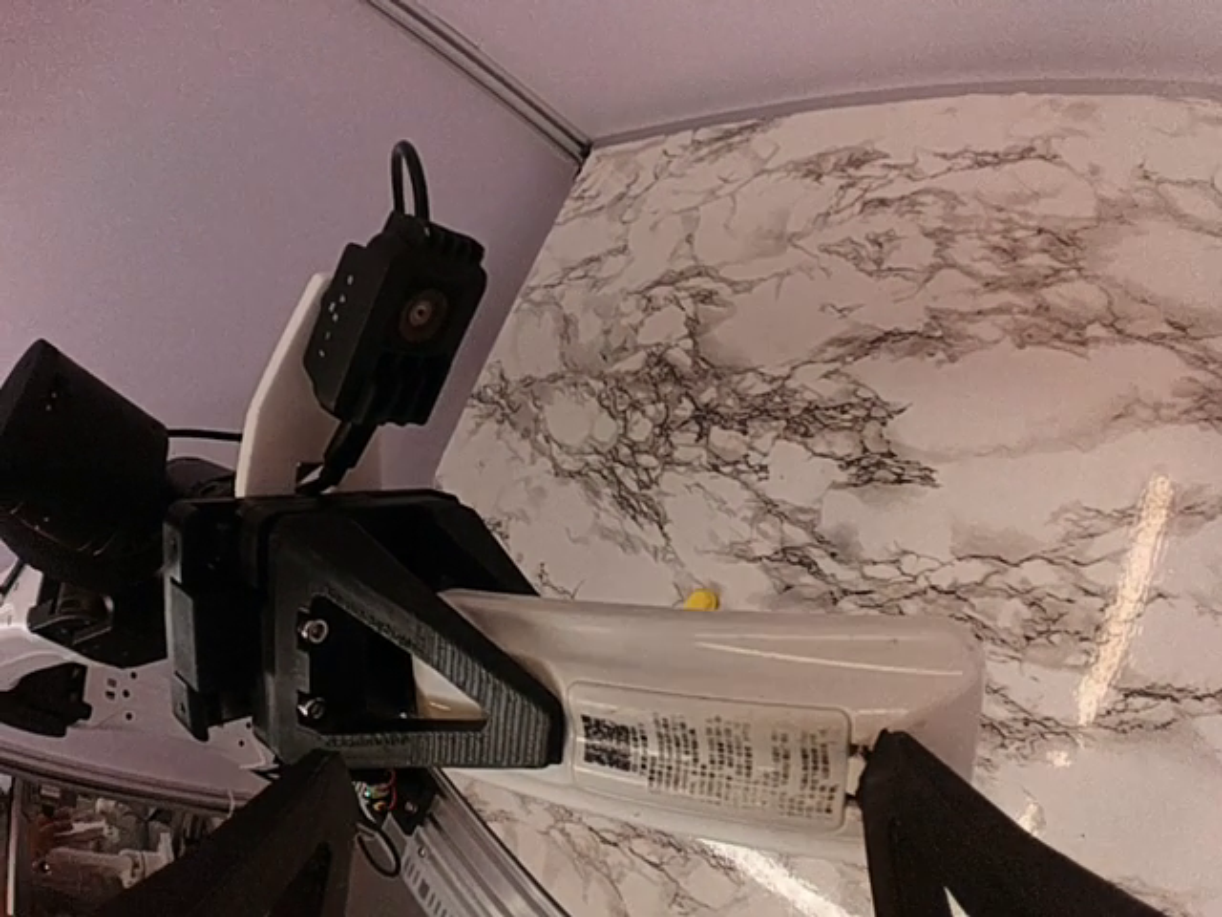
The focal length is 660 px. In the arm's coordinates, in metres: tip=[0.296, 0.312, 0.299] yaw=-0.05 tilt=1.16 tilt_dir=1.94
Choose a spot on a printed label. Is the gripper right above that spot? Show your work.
Printed label: pixel (728, 759)
Going straight down, the gripper lands at: (702, 783)
Offset right in the image ≈ 0.006 m
Offset up in the image ≈ 0.004 m
Image right, in the arm's axes = (cos(yaw), sin(yaw)) = (cos(-0.05), sin(-0.05)) = (0.999, -0.050)
Image up, in the arm's axes = (-sin(yaw), cos(yaw)) = (0.050, 0.999)
Move = offset right × image right + offset up × image up = 0.006 × (0.999, -0.050) + 0.004 × (0.050, 0.999) = (0.006, 0.004) m
Target = tip + move = (0.296, 0.312) + (0.006, 0.004) = (0.302, 0.316) m
Distance to move = √(0.006² + 0.004²) = 0.007 m
Lined up (within 0.02 m)? 0.007 < 0.02, so yes
